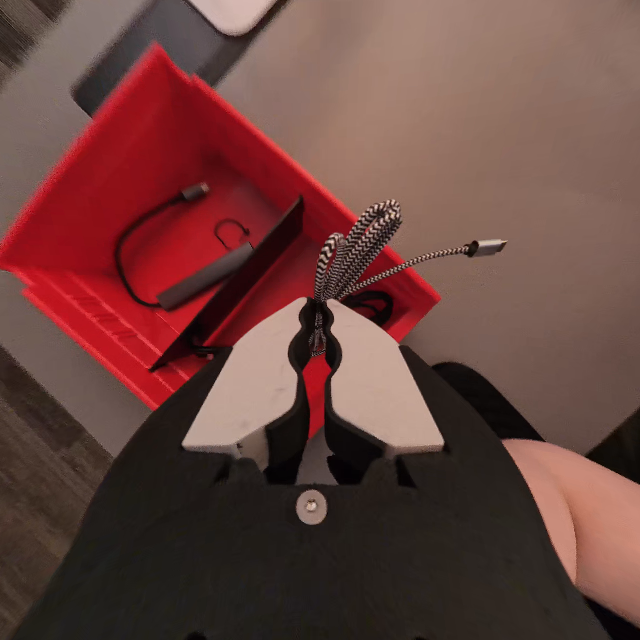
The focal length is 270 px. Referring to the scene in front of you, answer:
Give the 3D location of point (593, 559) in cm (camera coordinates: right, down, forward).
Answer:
(20.9, 18.3, 20.5)

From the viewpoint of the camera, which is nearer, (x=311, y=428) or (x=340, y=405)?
(x=340, y=405)

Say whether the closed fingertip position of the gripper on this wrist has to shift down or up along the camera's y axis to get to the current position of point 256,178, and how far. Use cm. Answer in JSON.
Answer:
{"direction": "up", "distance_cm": 13.5}

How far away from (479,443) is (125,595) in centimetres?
7.3

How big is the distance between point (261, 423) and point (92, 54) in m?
0.466

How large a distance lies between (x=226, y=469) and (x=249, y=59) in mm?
401

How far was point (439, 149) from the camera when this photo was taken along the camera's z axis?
11.50 inches

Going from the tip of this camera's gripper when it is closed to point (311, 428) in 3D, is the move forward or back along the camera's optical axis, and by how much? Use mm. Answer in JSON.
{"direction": "forward", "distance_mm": 113}

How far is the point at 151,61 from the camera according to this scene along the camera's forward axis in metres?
0.196

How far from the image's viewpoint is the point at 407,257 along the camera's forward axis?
0.299 m

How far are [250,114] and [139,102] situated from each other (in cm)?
12.4

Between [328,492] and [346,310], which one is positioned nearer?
[328,492]

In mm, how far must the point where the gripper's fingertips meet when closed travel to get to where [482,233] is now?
249

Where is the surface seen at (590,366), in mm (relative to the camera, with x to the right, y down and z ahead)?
(296, 51, 294)

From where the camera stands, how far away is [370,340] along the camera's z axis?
9.8cm

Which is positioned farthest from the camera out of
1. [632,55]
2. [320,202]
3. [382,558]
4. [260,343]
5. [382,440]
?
[632,55]

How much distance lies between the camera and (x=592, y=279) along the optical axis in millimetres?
290

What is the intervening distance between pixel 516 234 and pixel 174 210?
1.248 feet

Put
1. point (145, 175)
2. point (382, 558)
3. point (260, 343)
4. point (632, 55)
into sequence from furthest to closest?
point (632, 55), point (145, 175), point (260, 343), point (382, 558)

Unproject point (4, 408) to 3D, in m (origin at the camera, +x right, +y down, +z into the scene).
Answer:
(-1.311, 0.367, 1.117)

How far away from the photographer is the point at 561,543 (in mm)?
209

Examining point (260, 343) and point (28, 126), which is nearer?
point (260, 343)

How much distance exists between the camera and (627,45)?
27.9cm

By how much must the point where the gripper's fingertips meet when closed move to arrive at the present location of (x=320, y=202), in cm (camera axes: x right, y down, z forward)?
(0.1, -8.2, 6.5)

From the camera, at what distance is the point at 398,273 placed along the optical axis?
0.701ft

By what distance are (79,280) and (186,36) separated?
11.41 inches

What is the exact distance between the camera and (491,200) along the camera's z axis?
29.2 cm
